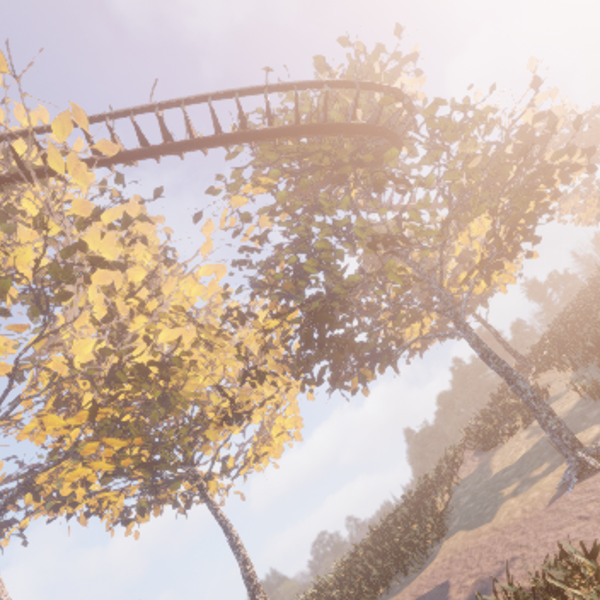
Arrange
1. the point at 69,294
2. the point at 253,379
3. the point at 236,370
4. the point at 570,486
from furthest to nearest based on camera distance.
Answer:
the point at 236,370 > the point at 253,379 > the point at 69,294 > the point at 570,486

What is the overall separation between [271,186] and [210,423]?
1071cm

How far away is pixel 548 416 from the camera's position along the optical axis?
19.8 meters

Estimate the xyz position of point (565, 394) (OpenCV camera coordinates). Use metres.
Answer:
(13.85, 4.99, 28.88)

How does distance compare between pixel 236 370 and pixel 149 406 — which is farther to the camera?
pixel 236 370

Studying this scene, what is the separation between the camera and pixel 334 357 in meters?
22.6

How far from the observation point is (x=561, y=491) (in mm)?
18555

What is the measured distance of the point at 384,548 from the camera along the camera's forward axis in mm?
28028

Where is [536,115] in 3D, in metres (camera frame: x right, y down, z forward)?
(9.36, -7.34, 22.23)

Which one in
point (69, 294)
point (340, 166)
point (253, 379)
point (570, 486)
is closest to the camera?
point (570, 486)

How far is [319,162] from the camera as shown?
21.4 m

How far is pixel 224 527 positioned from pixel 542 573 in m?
16.9

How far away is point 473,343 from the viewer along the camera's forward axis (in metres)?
21.8

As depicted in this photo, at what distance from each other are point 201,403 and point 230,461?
8.75 m

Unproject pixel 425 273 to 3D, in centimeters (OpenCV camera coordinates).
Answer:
(534, -111, 2360)

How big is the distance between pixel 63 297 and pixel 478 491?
2036 cm

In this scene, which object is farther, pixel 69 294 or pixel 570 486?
pixel 69 294

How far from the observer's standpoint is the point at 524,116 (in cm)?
2259

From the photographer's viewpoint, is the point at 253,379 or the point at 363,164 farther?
the point at 253,379

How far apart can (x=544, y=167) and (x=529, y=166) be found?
2.08 metres

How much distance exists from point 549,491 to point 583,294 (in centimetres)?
2464

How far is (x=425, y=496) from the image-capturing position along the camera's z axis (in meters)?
30.7

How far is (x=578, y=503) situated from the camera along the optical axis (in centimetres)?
1663
